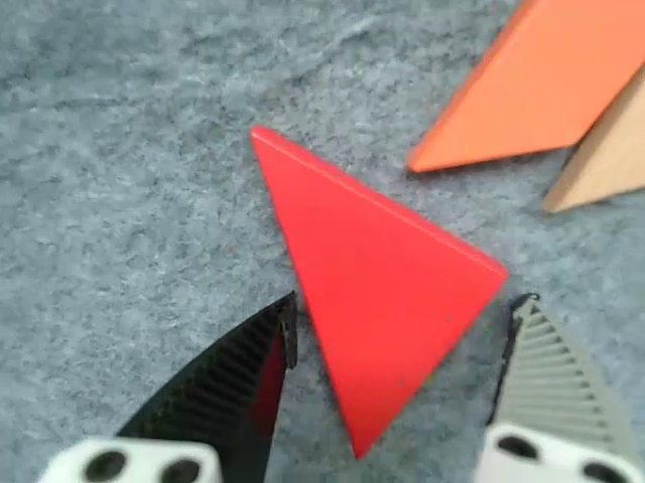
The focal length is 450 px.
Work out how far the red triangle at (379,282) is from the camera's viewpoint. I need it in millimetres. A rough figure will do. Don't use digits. One hundred seven millimetres.
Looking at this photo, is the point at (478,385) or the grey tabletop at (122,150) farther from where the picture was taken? The point at (478,385).
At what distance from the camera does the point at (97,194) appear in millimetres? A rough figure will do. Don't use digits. One hundred thirteen millimetres.
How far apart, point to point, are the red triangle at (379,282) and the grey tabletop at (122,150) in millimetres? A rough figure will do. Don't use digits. Sixty-eight millimetres.
